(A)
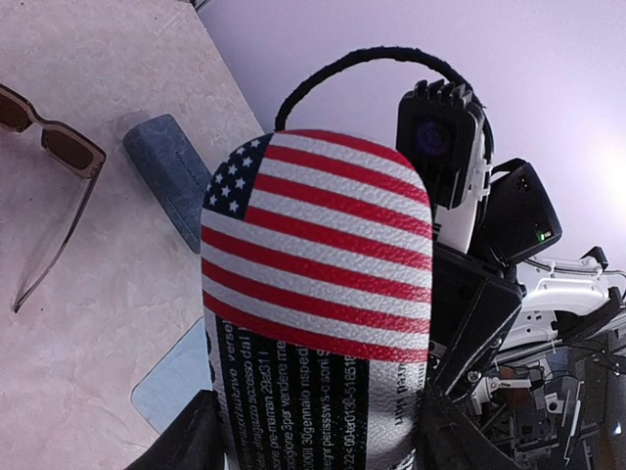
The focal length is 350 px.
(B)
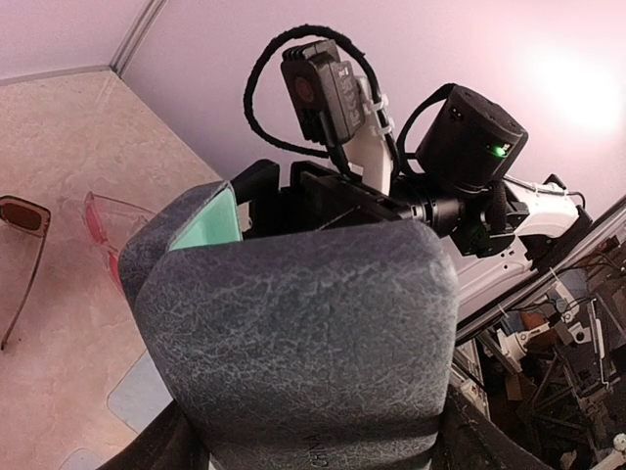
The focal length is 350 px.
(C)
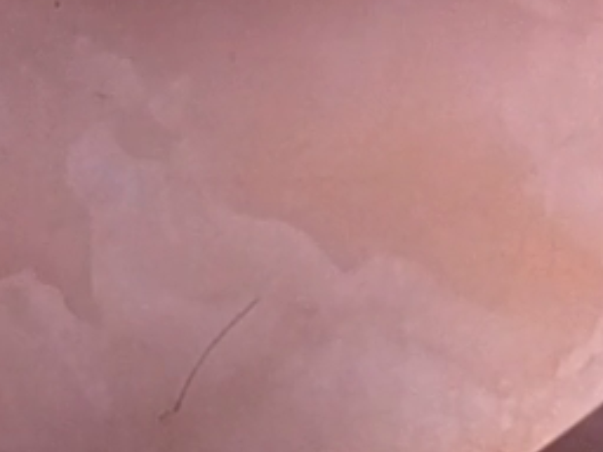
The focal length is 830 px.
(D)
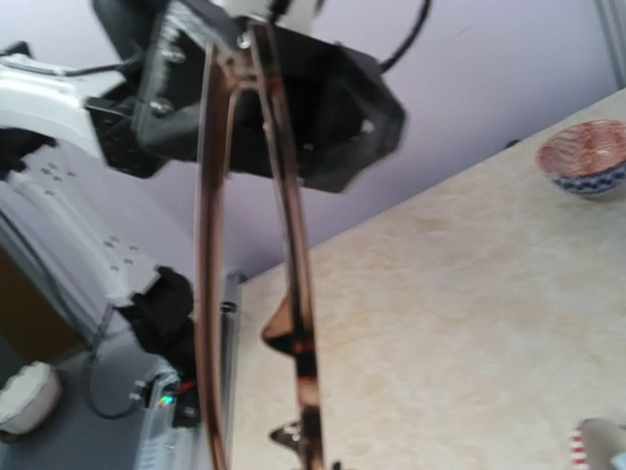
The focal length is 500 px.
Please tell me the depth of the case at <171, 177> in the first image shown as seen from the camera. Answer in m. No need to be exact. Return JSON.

{"estimate_m": 0.34}

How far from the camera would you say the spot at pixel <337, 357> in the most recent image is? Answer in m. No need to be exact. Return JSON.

{"estimate_m": 0.54}

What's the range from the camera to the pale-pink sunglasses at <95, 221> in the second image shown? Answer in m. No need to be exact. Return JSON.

{"estimate_m": 0.35}

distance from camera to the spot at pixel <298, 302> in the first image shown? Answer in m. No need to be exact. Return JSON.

{"estimate_m": 0.07}

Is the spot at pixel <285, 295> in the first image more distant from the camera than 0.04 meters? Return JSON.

{"estimate": true}

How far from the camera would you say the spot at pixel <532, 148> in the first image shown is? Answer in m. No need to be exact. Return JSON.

{"estimate_m": 0.52}

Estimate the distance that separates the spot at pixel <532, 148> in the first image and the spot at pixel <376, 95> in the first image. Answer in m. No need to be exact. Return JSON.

{"estimate_m": 0.30}

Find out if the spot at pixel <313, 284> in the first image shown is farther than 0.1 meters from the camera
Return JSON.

{"estimate": false}

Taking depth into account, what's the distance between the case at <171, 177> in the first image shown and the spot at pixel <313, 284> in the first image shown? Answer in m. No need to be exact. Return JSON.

{"estimate_m": 0.31}

